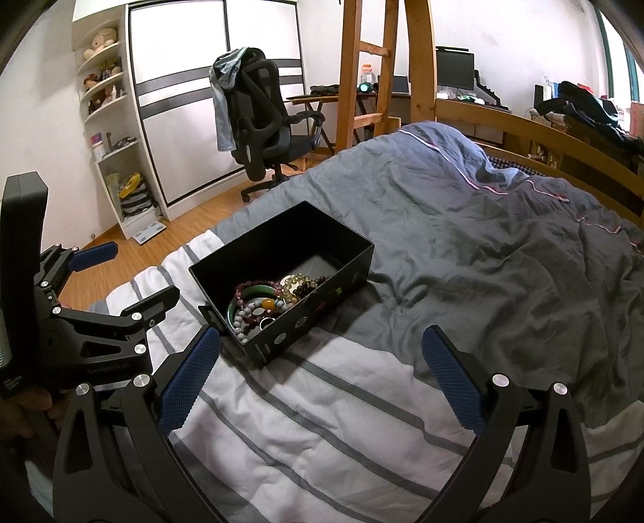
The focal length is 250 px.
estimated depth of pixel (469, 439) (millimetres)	151
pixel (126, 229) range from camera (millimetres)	1576
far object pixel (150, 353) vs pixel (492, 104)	pixel (492, 104)
